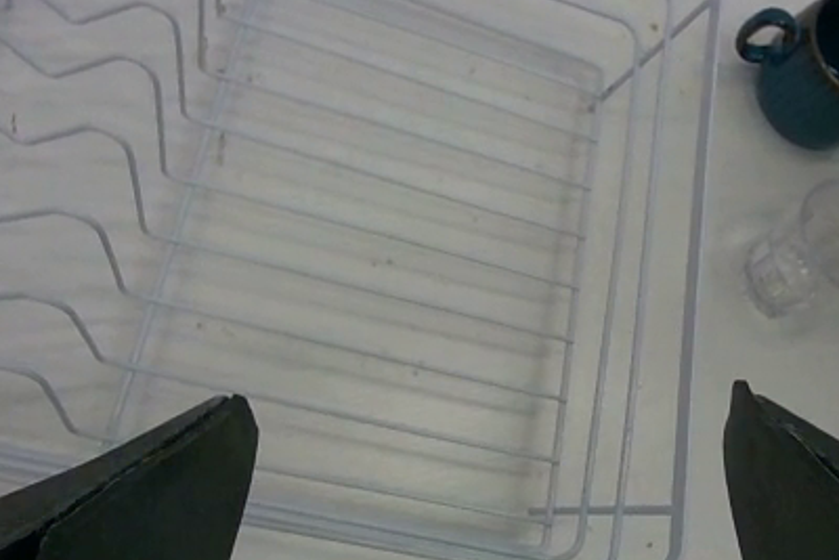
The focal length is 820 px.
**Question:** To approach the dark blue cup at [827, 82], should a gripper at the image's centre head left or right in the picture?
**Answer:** Right.

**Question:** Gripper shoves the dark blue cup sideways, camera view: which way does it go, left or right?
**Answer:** Right.

